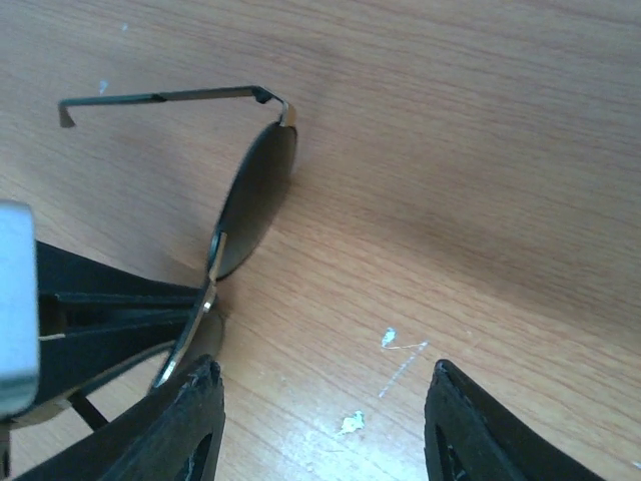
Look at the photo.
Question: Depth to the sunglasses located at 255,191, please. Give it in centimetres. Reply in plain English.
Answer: The range from the camera to the sunglasses located at 255,191 is 13.8 cm.

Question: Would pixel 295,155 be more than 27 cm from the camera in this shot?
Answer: No.

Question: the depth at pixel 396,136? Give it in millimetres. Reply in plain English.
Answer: Along the camera's viewing axis, pixel 396,136 is 153 mm out.

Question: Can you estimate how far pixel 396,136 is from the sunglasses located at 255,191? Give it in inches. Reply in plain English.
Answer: Between the sunglasses located at 255,191 and pixel 396,136, the distance is 2.3 in.

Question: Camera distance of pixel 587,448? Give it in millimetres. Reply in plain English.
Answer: The distance between the lens and pixel 587,448 is 124 mm.

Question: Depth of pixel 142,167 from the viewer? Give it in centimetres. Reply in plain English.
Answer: The range from the camera to pixel 142,167 is 20.7 cm.

